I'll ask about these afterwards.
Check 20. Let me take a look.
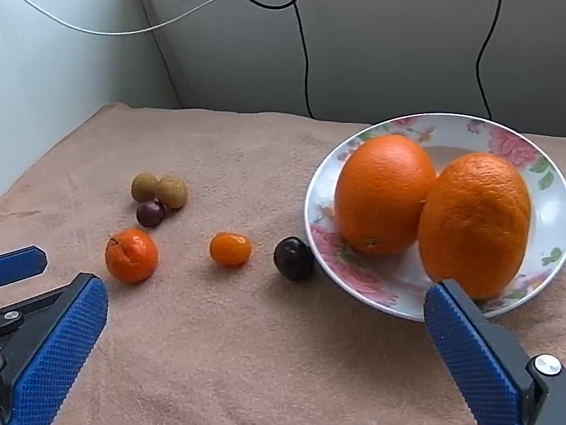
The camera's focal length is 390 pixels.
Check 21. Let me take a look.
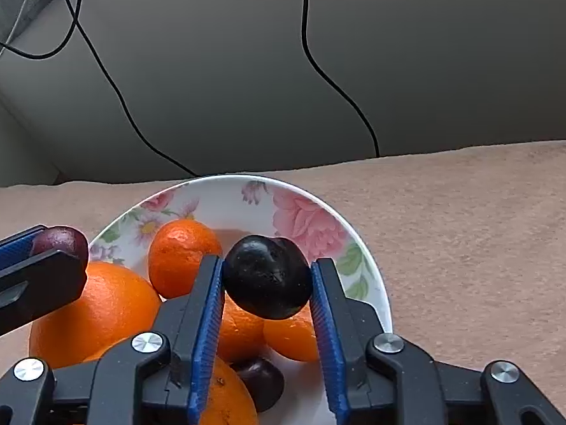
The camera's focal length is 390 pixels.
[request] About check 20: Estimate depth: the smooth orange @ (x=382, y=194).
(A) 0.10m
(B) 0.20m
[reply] B
